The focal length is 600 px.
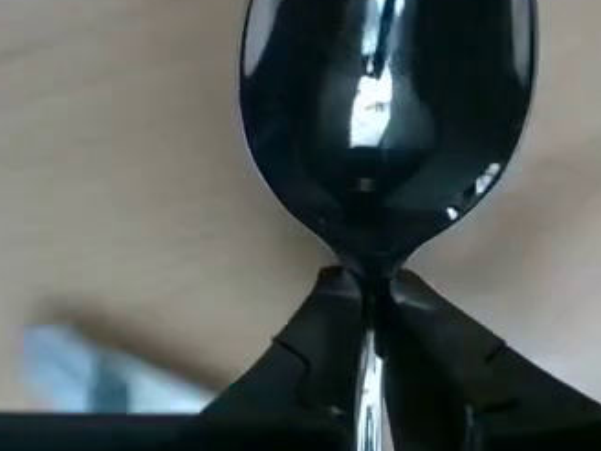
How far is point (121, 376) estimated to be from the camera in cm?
11.3

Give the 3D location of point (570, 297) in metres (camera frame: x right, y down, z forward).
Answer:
(0.057, 0.015, 0.126)

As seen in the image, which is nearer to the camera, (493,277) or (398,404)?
(398,404)

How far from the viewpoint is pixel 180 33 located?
0.303 ft

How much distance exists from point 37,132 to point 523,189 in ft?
0.287

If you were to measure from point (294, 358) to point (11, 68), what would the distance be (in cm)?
6.3

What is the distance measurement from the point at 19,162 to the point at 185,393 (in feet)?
0.177

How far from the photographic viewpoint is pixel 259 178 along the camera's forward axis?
0.105 metres

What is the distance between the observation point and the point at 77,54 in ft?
0.299

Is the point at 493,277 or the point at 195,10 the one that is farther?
the point at 493,277

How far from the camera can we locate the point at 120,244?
0.107 m

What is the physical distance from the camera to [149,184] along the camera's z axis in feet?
0.336

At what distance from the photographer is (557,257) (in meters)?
0.121

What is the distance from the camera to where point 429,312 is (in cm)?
8.4

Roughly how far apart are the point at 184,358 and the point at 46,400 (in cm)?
2.6

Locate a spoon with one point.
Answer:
[385, 57]

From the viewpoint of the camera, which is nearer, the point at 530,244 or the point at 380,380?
the point at 380,380

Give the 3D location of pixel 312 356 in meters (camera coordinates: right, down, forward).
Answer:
(0.001, 0.015, 0.071)
